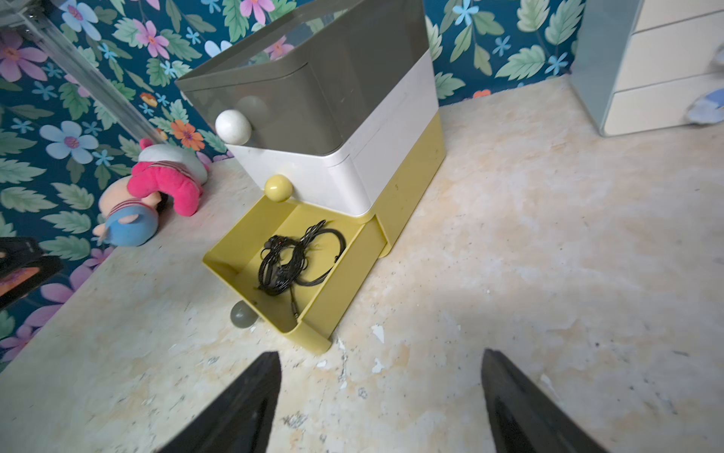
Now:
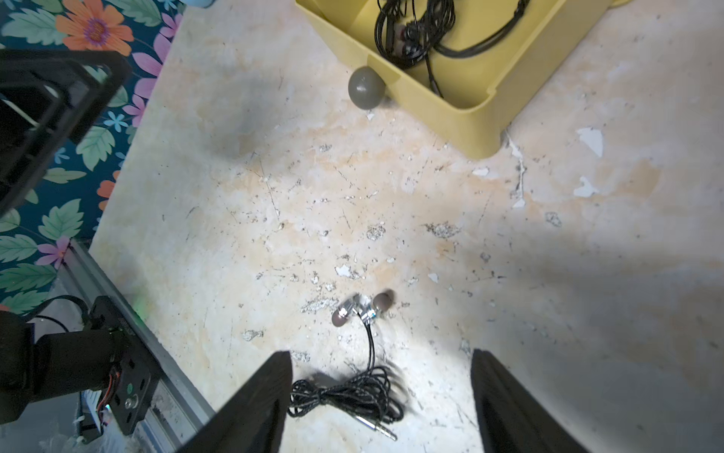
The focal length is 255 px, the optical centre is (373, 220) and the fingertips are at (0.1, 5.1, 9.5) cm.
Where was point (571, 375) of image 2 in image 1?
out of view
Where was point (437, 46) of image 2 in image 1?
[296, 280]
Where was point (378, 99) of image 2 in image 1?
[254, 318]
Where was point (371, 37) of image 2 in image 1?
[256, 276]
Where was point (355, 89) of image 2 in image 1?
[235, 316]
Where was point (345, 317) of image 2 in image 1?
out of view
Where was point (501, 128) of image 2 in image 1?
[325, 333]
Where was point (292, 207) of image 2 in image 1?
[169, 427]
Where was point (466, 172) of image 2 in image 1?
[312, 366]
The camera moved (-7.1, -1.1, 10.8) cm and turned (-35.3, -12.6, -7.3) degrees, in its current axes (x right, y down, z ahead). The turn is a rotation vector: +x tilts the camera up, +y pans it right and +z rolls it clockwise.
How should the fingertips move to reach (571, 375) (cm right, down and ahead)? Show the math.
Same point in image 1: out of view, so can't triangulate
Depth: about 13.5 cm
Right of the camera: about 10.5 cm
Down from the camera: about 7.7 cm
From the fingertips = (right, down, depth) - fingertips = (10.5, 7.7, 13.5) - (0.1, 5.1, 9.5) = (10.4, 2.6, 4.0) cm
Is that point where the fingertips would close? no
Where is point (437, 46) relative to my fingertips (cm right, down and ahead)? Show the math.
Same point in image 1: (296, 280)
Lens distortion: small
With the camera's turn undone = (296, 280) rotated by (35.3, 12.6, 7.3) degrees = (357, 110)
Parallax in x = 357 - 437 = -80 px
Pixels from centre = 357 - 373 = -16 px
Depth = (focal length * move right - pixels from centre * move ahead) / parallax = (255 * (-7.1) - (-16) * 10.8) / (-80) = (-1810.5 - (-172.8)) / (-80) = -1637.7 / (-80) = 20.5 cm
Right of the camera: about 5.1 cm
Down from the camera: about -13.1 cm
From the fingertips = (right, down, depth) - fingertips = (5.1, -13.1, 20.5) - (0.1, 5.1, 9.5) = (5.0, -18.2, 11.0) cm
Is that point where the fingertips would close? no
